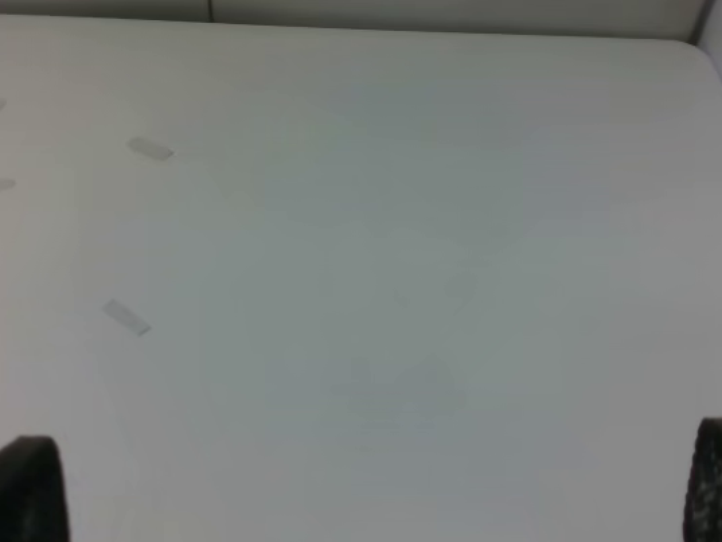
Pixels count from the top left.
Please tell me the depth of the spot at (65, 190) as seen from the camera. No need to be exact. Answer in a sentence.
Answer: The spot at (65, 190) appears at a camera distance of 21 inches.
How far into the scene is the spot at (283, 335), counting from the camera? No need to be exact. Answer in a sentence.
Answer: The spot at (283, 335) is at a depth of 18 inches.
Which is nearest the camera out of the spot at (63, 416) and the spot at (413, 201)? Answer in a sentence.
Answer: Comparing how far the spot at (63, 416) and the spot at (413, 201) are from the camera, the nearer is the spot at (63, 416).
